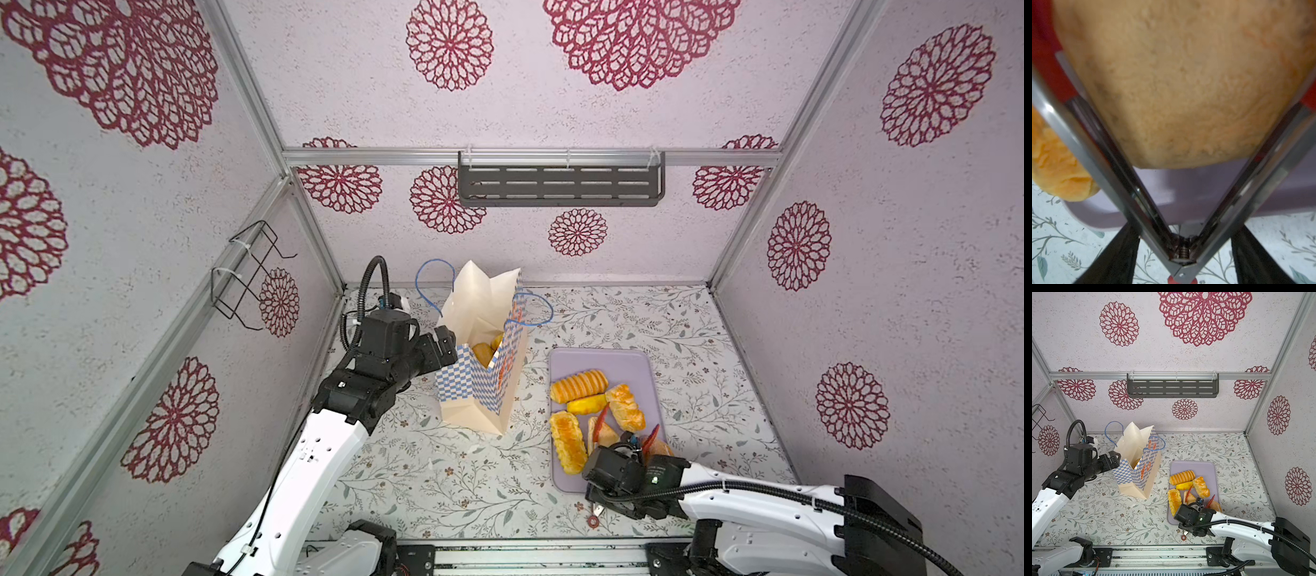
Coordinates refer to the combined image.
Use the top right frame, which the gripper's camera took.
Q: fingertip offset to the toast slice @ (1193, 80) in gripper frame in cm? Leave out the unit. Positive means right and up and forward.
+0.4, +7.9, -0.1
